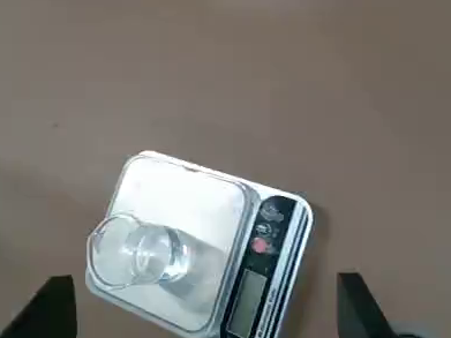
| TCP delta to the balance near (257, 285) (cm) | 2.8 right; 11.5 down; 21.8 forward |
